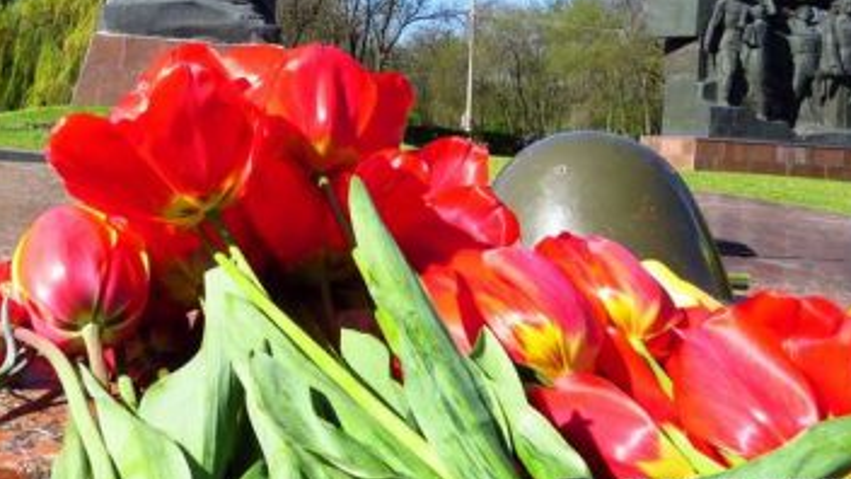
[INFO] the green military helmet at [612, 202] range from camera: 5.4 ft
